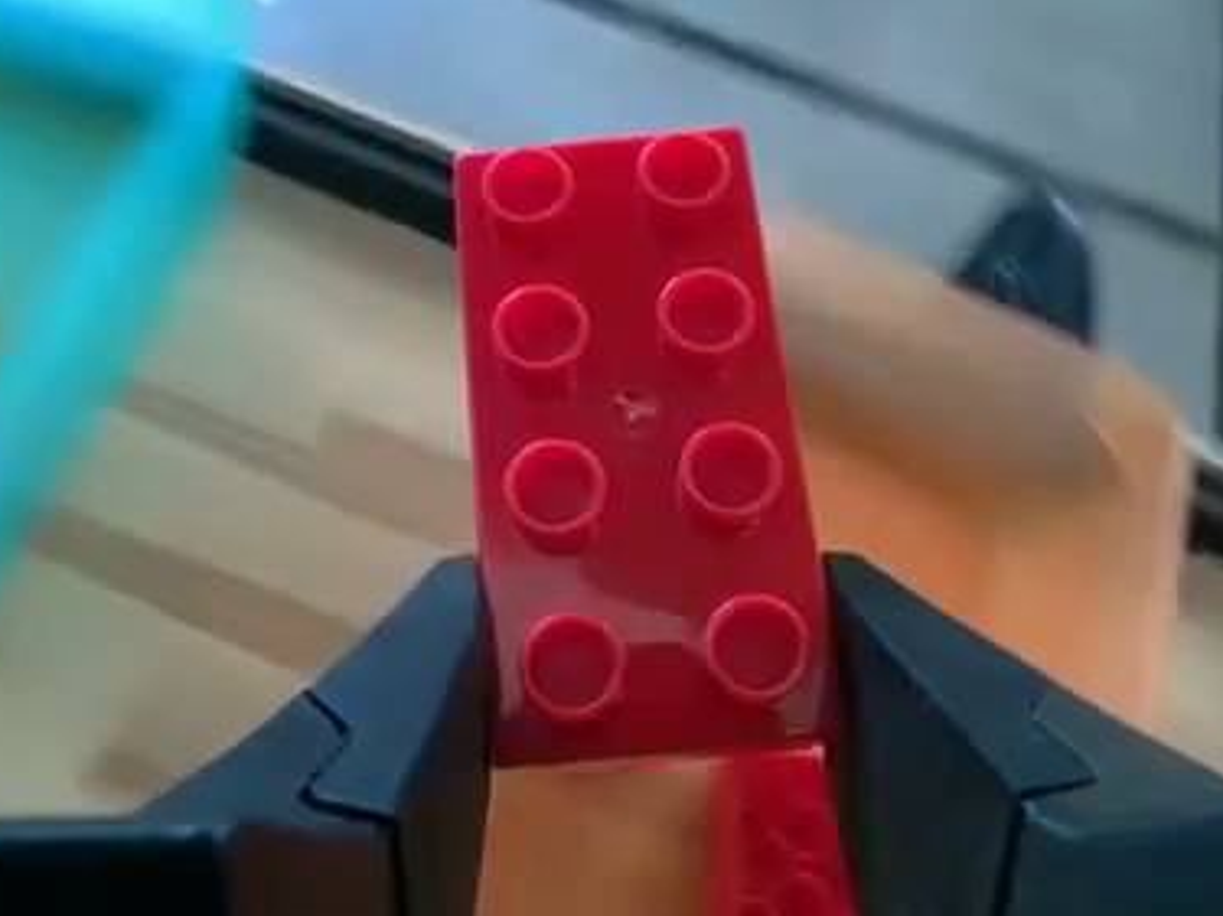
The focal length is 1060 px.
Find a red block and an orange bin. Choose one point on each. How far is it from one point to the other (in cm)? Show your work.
Red block: pixel (650, 572), depth ≈ 9.6 cm
Orange bin: pixel (993, 448), depth ≈ 29.6 cm
Offset across the image ≈ 11.6 cm
Depth offset = 29.6 - 9.6 = 20.0 cm
Straight-line distance = √(offset across the image² + depth offset²) = √(11.6² + 20.0²) = 23.1 cm
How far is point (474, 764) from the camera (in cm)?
8.9
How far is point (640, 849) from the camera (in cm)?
24.8
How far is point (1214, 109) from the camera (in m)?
1.642
